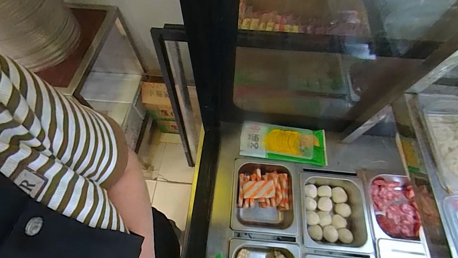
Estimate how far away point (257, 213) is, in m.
0.547
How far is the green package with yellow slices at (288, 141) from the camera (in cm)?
60.1
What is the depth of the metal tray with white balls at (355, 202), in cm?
56.3
